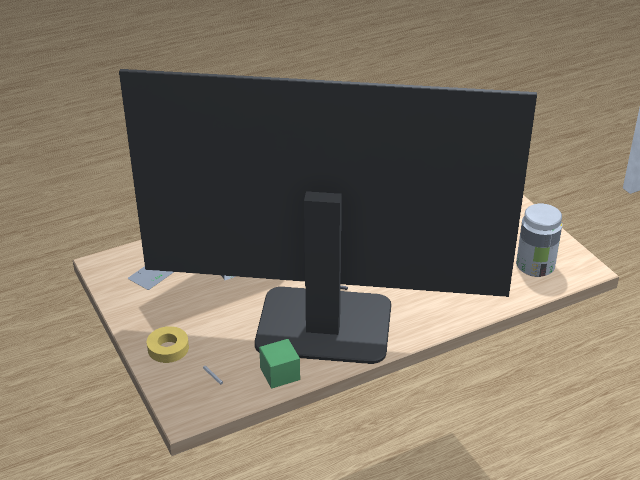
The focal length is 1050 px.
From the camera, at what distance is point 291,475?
263.9 cm

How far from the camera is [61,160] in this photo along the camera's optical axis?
149.37 inches

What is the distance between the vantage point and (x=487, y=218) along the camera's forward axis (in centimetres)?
160.5

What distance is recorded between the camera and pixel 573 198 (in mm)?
3596

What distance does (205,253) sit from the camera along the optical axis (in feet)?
5.625

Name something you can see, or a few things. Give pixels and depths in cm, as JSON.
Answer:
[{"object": "jar", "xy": [539, 240], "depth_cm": 183.1}]

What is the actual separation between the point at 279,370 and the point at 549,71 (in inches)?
117.71

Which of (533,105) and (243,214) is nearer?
(533,105)

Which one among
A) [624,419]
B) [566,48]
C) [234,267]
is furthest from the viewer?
[566,48]

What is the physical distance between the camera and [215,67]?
4352 millimetres

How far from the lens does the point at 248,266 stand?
1720 millimetres

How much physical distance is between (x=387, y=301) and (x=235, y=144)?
1.394ft

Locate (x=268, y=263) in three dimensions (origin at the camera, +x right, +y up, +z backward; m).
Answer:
(-0.084, -0.038, -1.711)

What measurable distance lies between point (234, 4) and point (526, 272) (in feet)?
10.688

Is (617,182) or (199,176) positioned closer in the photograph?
(199,176)

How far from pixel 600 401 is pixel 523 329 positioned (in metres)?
0.332

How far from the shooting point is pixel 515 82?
424.4 centimetres

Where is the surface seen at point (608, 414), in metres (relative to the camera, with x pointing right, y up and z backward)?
(0.771, -0.466, -2.801)
